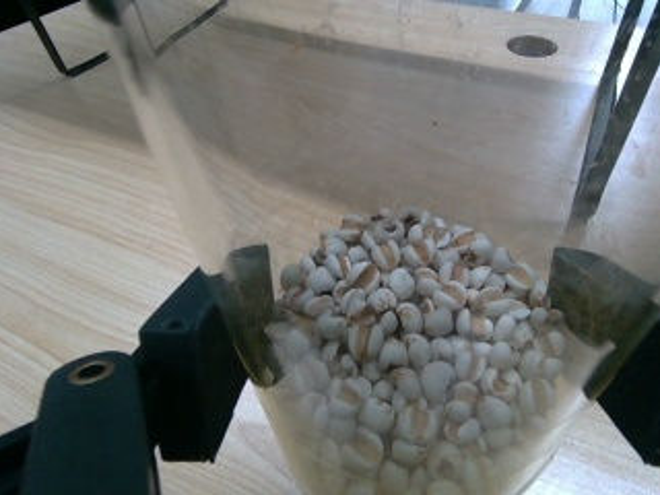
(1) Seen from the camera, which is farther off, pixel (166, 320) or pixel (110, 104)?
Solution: Pixel (110, 104)
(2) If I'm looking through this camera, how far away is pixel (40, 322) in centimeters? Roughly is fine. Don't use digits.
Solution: Twenty-four centimetres
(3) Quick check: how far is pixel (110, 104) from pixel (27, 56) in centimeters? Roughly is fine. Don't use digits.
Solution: Sixteen centimetres
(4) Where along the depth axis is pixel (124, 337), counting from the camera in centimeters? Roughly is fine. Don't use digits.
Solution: Twenty-two centimetres
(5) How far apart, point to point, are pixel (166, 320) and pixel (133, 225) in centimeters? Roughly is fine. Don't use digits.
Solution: Twenty-three centimetres
